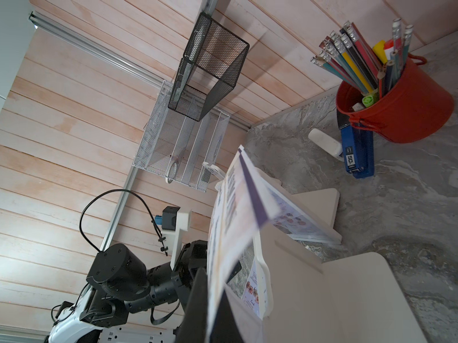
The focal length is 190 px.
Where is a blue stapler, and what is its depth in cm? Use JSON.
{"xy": [357, 154], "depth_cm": 35.4}
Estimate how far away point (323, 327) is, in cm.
26.6
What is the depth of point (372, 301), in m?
0.290
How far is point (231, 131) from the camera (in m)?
0.935
